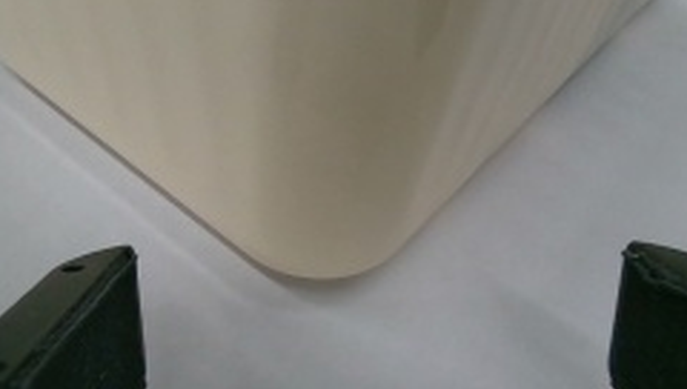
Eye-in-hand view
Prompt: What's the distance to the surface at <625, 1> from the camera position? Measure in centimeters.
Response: 18.2 centimeters

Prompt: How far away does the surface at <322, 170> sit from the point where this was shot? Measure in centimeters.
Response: 9.9 centimeters

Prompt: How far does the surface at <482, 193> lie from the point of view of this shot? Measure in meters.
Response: 0.164 meters

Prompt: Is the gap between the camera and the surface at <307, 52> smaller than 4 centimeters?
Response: No

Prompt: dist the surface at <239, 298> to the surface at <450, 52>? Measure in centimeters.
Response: 7.2 centimeters

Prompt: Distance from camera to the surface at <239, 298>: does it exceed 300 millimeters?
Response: No

